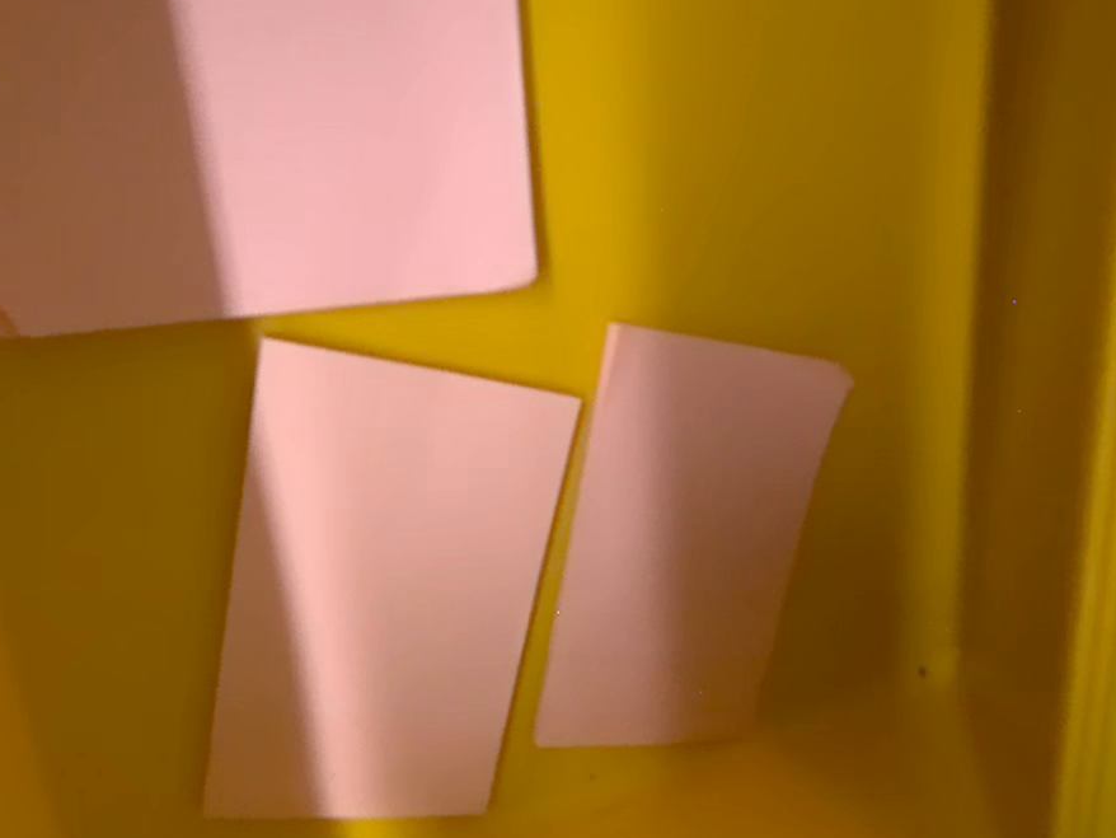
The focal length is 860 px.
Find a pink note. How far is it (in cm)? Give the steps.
Location: (716, 420)
Edge pixels: (657, 743), (731, 343)
Apparent span = √((731 − 657)² + (743 − 343)²) = 407 px
True span ≈ 7.8 cm
Distance from the camera = focal length × true span / apparent span = 860 × 7.8 / 407 = 16.5 cm
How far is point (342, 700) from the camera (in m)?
0.152
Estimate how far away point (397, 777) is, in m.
0.161
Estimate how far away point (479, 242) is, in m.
0.138
